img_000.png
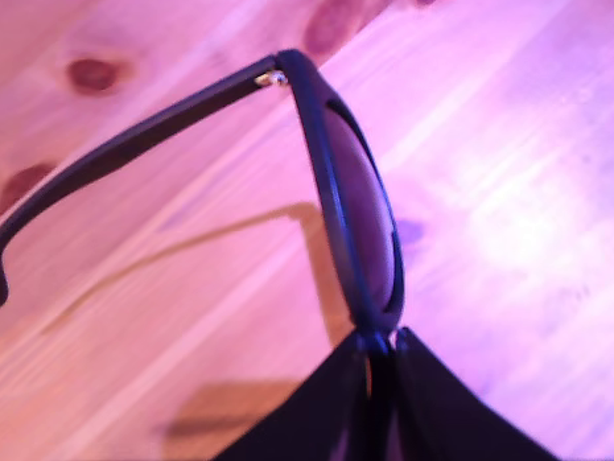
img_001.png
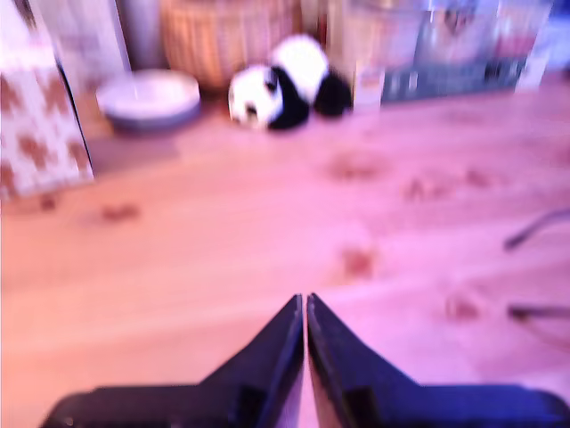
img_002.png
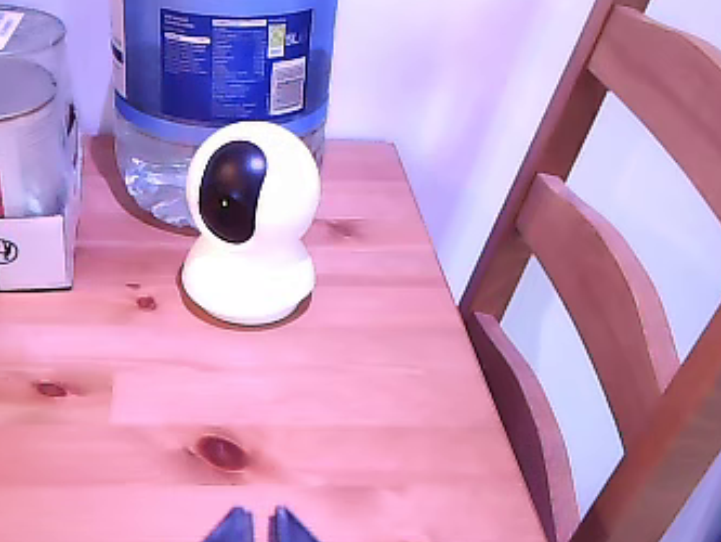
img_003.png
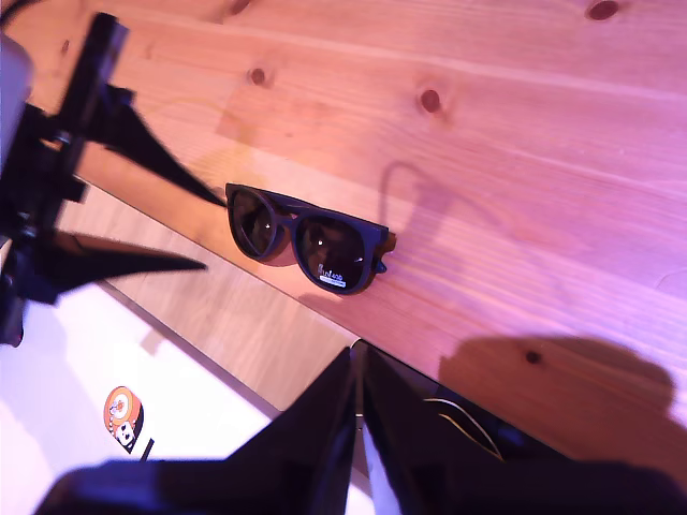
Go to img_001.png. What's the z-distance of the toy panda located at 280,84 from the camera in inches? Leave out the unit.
19.4
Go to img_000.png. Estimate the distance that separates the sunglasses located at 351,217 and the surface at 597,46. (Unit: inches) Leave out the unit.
6.4
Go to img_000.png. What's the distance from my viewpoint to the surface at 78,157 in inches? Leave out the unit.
10.5
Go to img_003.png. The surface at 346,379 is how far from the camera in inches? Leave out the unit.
4.3
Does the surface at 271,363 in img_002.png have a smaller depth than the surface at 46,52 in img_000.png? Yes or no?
No.
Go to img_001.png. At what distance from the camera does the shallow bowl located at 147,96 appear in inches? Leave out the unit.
20.4
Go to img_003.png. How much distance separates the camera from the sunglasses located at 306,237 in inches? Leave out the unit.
11.8
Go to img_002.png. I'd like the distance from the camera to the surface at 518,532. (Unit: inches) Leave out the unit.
19.1
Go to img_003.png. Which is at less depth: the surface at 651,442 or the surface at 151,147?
surface at 651,442
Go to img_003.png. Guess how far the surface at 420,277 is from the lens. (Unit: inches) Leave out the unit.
11.0
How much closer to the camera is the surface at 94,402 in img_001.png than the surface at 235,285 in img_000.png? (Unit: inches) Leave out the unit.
7.3
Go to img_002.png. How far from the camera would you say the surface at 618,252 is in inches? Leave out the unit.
26.3
